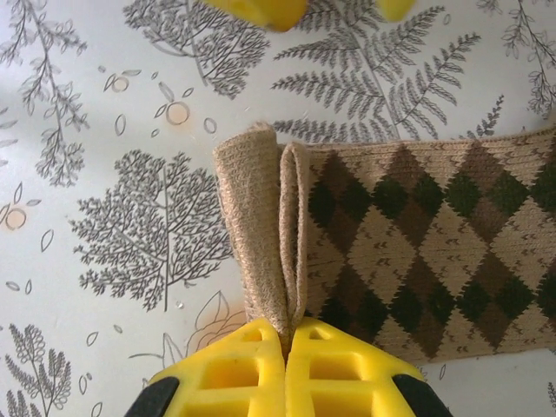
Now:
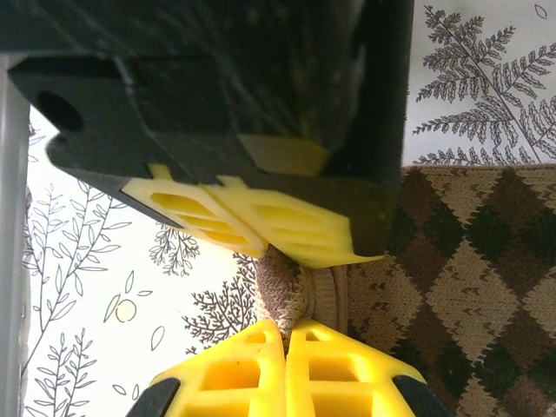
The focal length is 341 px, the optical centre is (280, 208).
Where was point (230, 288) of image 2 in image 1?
[113, 195]
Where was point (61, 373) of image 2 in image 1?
out of view
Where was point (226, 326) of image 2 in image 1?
[109, 226]
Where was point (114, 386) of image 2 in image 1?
[7, 284]
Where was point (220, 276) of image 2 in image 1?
[102, 185]
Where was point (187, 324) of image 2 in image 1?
[74, 227]
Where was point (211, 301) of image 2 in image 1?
[96, 206]
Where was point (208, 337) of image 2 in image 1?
[94, 237]
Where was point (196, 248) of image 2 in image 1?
[81, 161]
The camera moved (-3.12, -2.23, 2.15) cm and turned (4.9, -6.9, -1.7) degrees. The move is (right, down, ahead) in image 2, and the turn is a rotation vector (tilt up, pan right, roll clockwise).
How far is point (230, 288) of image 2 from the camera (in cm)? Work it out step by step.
Same point in image 1: (113, 195)
Lens distortion: small
Corrected for the turn = (113, 195) rotated by (-4.9, 6.9, 1.7) degrees = (161, 220)
Shift in x = 161 - 230 = -69 px
Pixels from centre = 161 - 280 = -119 px
Depth = (focal length * move right - pixels from centre * move ahead) / shift = (341 * (-3.12) - (-119) * 2.15) / (-69) = (-1063.92 - (-255.85)) / (-69) = -808.07 / (-69) = 11.7 cm
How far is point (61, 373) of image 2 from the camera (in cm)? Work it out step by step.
Same point in image 1: out of view, so can't triangulate
Depth by eye ~ 11.1 cm
